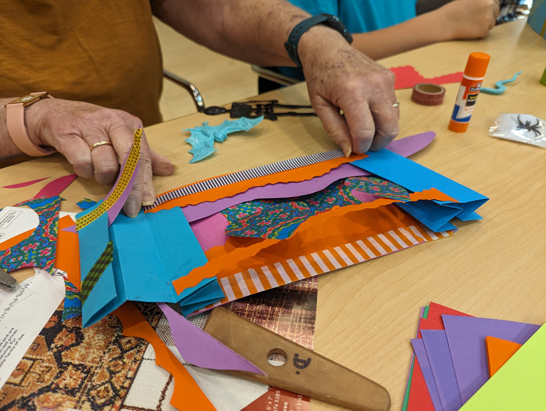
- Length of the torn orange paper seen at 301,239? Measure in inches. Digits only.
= 10.8
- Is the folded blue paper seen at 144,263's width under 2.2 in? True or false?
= False
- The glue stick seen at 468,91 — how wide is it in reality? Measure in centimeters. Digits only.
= 2.4
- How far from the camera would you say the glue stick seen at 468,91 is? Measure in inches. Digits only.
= 24.3
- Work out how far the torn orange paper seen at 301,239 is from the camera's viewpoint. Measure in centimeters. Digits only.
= 49.0
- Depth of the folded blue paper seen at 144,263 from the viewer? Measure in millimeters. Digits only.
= 450
